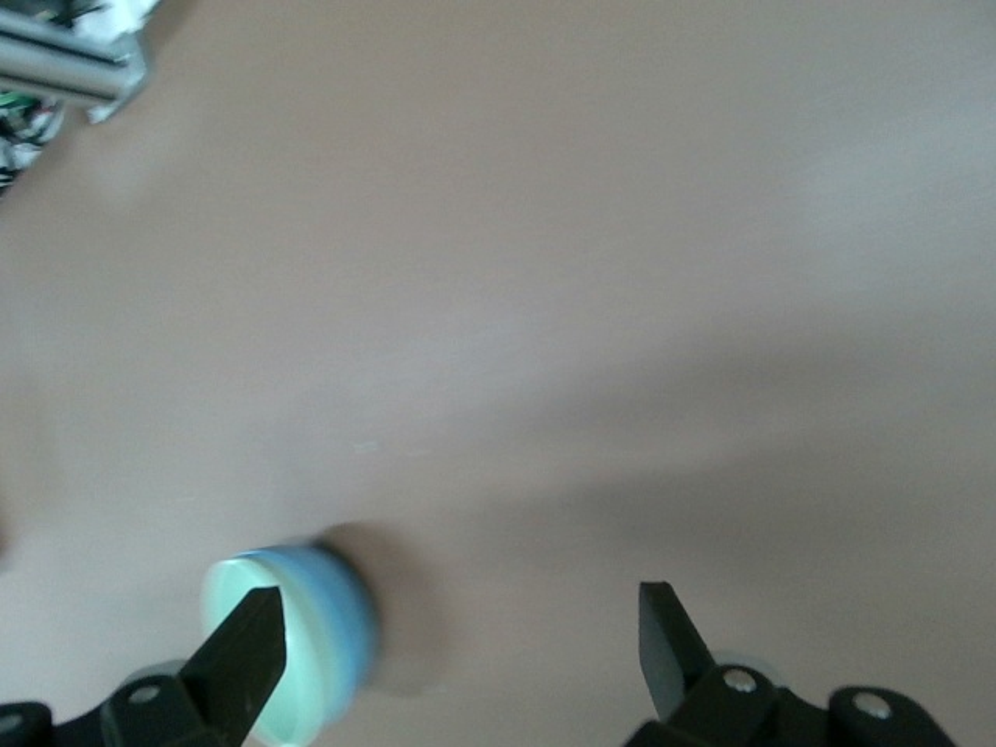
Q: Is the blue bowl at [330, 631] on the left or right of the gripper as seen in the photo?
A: left
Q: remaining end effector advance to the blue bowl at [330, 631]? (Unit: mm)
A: 224
